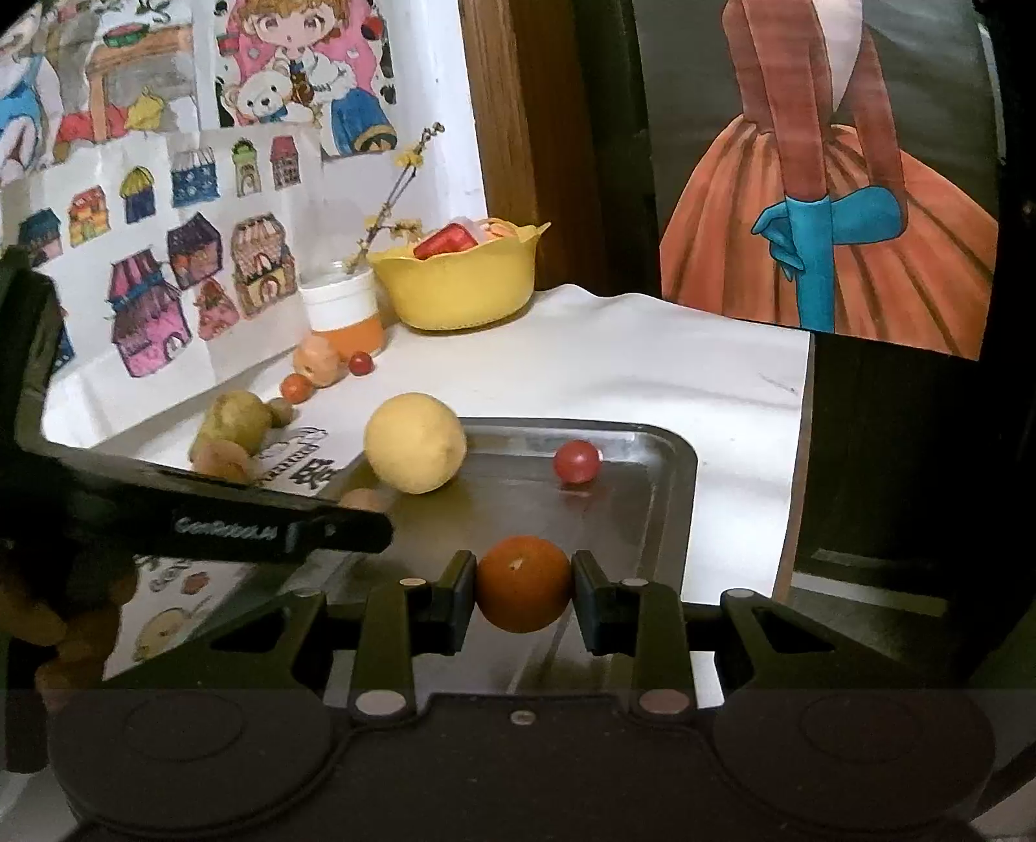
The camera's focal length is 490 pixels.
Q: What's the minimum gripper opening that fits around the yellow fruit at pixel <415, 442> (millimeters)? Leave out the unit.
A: 56
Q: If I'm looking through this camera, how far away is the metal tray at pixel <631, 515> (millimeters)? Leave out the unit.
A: 236
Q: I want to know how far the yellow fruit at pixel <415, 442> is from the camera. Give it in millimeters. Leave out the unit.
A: 252
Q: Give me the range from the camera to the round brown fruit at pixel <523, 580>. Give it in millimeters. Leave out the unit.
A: 121
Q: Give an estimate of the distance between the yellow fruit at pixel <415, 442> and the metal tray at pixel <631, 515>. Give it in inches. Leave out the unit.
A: 4.6
